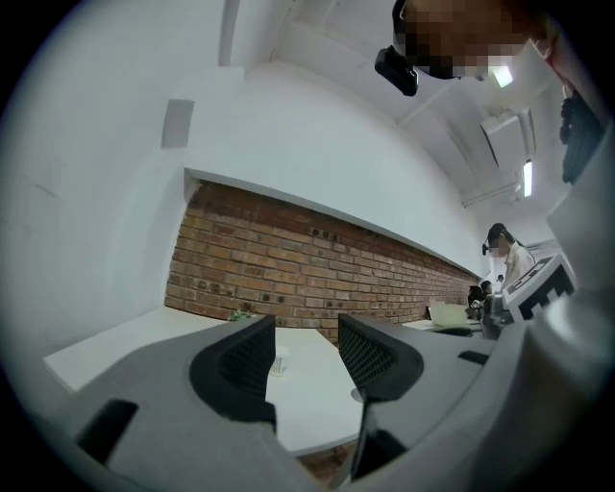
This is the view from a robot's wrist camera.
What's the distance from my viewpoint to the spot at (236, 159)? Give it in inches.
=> 24.1 inches
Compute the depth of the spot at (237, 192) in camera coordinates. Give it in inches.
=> 29.1 inches
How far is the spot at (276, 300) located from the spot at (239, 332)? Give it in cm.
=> 69.4 centimeters
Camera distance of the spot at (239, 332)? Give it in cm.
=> 7.5 centimeters
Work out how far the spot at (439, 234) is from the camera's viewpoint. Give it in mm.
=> 1257 millimeters
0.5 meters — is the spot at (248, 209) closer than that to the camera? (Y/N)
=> N
